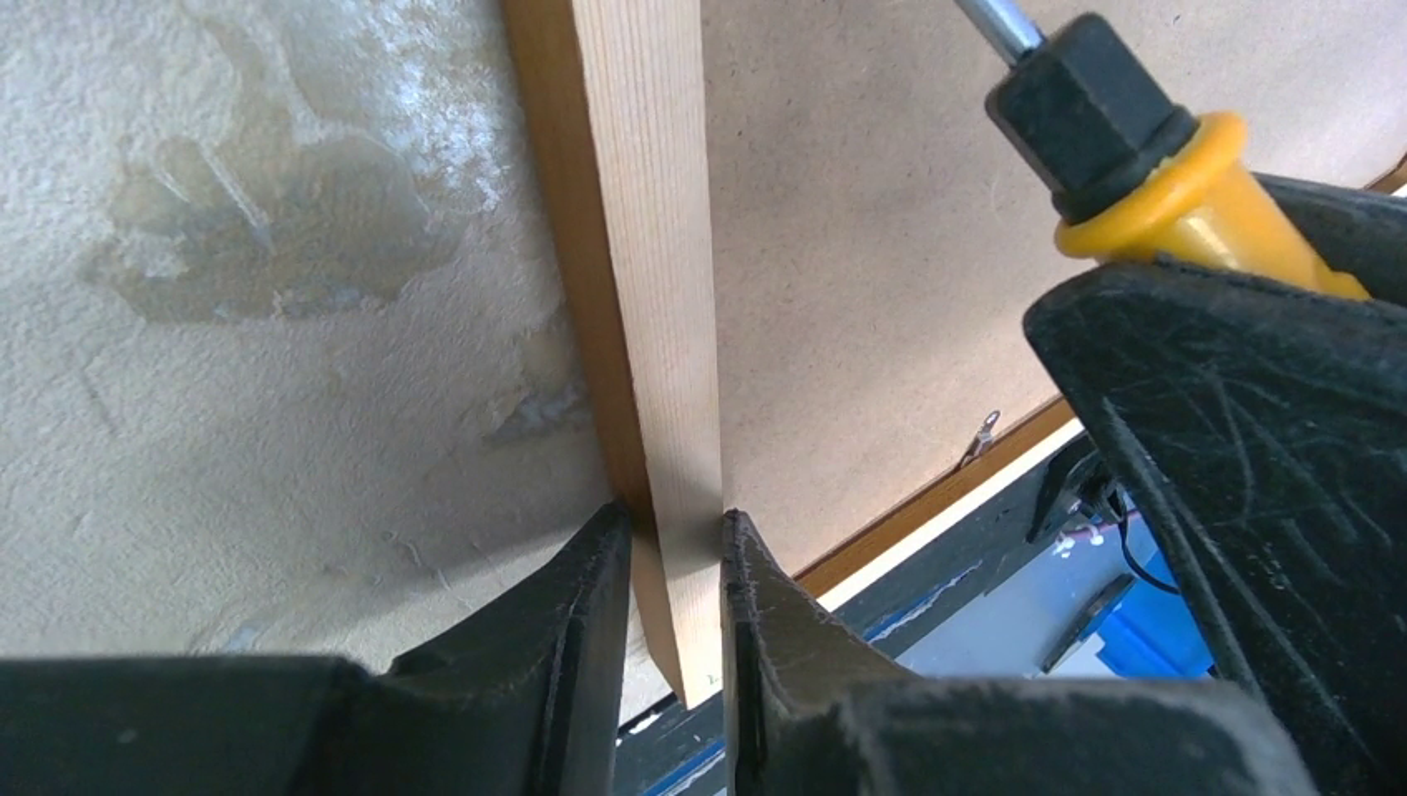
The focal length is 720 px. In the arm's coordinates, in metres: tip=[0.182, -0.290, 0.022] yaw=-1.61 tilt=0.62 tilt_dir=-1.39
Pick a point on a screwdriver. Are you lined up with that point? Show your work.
Screwdriver: at (1135, 161)
Where the gripper would land if lowered straight down: (676, 521)
Offset right in the image ≈ 0.021 m
Offset up in the image ≈ 0.090 m
Image right, in the arm's axes = (cos(yaw), sin(yaw)) = (cos(-1.61), sin(-1.61)) = (-0.039, -0.999)
Image up, in the arm's axes = (-sin(yaw), cos(yaw)) = (0.999, -0.039)
Move = offset right · image right + offset up · image up = 0.021 · (-0.039, -0.999) + 0.090 · (0.999, -0.039) = (0.089, -0.024) m
Target = tip + move = (0.182, -0.290) + (0.089, -0.024) = (0.271, -0.314) m
Distance to move = √(0.089² + (-0.024)²) = 0.092 m
Lined up (within 0.02 m)? 0.092 ≥ 0.02, so no
